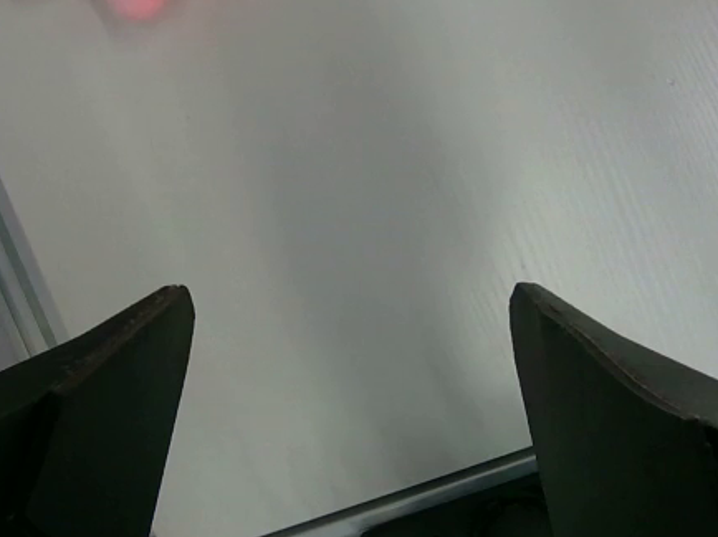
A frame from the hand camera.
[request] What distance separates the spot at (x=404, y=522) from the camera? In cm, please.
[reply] The spot at (x=404, y=522) sits about 40.8 cm away.
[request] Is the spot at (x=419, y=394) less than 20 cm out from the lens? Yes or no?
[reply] no
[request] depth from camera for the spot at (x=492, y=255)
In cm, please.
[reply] Roughly 37.5 cm.
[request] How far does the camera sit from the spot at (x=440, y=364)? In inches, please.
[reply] Roughly 15.3 in.
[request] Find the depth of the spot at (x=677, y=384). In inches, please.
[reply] Somewhere near 3.5 in.
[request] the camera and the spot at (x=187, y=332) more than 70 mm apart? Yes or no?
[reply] yes
